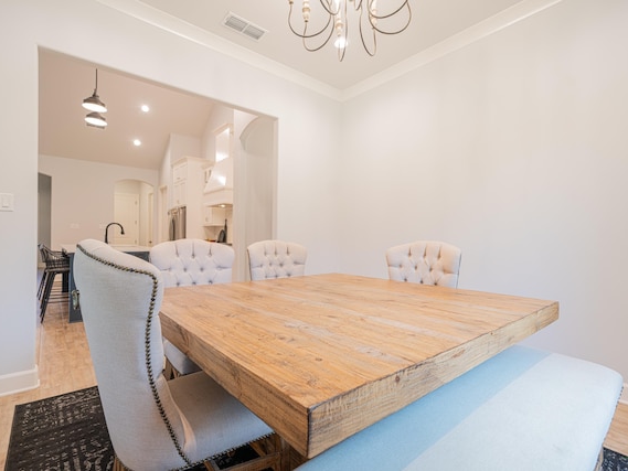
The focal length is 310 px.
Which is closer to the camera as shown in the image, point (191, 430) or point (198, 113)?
point (191, 430)

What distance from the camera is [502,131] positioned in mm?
2410

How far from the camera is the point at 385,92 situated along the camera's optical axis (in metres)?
3.34

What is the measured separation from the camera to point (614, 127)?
1904 millimetres

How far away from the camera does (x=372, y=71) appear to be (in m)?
3.34

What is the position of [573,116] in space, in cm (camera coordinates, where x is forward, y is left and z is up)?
(206, -175, 80)

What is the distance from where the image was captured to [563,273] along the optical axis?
2086mm

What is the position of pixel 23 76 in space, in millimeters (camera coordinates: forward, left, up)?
(1982, 1811, 992)

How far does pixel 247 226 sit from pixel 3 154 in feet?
8.76

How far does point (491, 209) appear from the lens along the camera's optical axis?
2461mm

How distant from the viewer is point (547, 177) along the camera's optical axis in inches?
85.3

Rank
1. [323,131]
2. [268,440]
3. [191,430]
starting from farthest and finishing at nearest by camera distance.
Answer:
[323,131] → [268,440] → [191,430]

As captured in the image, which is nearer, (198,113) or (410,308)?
(410,308)

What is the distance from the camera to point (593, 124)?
78.1 inches

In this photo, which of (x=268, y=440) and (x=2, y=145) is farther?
(x=2, y=145)

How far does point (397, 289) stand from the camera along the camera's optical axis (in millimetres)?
1627

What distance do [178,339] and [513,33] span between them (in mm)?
3048

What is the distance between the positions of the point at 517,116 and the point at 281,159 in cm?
215

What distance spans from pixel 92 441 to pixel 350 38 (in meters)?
3.35

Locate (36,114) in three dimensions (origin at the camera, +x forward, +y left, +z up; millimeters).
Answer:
(2017, 1760, 772)

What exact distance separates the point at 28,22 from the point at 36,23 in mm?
43

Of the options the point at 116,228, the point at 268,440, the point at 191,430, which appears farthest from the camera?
the point at 116,228

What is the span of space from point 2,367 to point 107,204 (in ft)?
23.7
